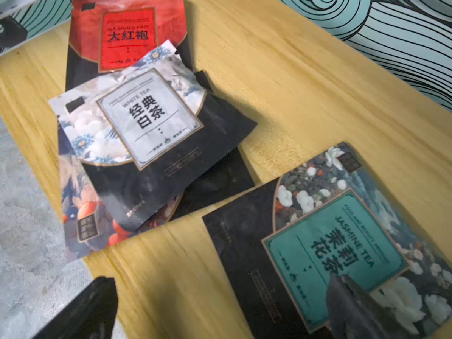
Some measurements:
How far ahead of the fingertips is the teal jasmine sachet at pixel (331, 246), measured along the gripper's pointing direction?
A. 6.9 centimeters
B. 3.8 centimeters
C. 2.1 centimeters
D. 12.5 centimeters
C
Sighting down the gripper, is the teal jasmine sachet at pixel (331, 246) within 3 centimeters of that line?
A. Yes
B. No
B
